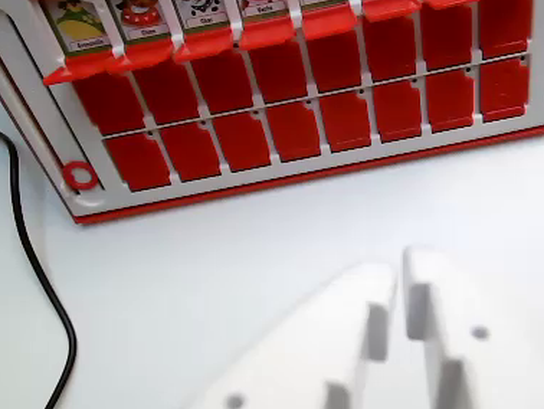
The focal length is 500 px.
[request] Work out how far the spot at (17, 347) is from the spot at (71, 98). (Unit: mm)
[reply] about 149 millimeters
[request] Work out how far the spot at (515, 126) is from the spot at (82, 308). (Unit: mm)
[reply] about 284 millimeters
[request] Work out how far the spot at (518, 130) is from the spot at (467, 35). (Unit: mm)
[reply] about 72 millimeters
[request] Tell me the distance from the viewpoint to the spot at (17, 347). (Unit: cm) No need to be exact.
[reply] about 32 centimeters
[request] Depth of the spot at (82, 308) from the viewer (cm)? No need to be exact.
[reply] about 32 centimeters
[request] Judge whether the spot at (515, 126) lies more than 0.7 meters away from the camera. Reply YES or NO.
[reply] NO
